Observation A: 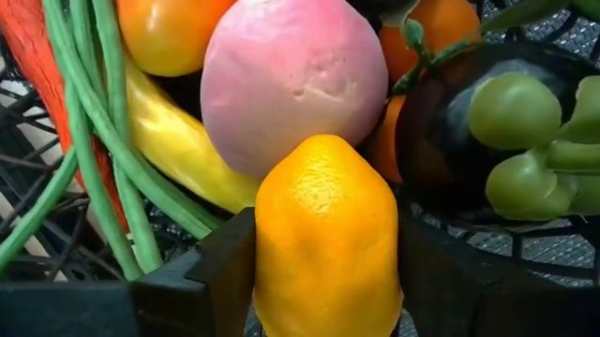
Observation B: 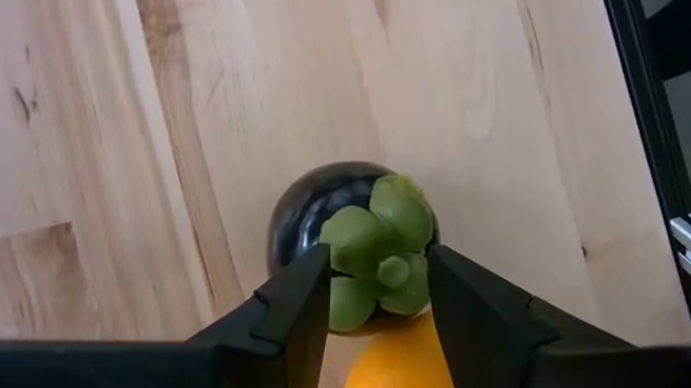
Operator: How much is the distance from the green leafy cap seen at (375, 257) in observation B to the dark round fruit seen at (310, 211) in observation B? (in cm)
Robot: 2.6 cm
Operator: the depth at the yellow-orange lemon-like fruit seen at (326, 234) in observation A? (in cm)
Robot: 8.4 cm
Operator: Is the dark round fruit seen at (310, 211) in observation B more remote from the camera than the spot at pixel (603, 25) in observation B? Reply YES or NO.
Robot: NO
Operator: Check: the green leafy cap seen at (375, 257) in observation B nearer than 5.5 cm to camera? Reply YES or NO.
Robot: NO
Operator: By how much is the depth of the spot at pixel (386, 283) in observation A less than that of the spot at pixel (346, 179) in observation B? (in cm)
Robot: 3.8 cm
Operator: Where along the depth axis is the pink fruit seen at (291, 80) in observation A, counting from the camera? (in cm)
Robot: 10.8 cm
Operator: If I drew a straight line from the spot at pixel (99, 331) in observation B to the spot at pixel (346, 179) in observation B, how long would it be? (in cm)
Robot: 11.9 cm
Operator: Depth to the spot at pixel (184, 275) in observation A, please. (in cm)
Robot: 6.0 cm
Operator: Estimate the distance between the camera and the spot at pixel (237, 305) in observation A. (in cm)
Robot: 7.9 cm
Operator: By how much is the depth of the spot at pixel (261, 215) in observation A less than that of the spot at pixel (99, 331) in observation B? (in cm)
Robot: 6.4 cm
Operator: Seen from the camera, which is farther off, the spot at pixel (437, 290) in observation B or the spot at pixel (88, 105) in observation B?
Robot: the spot at pixel (88, 105) in observation B
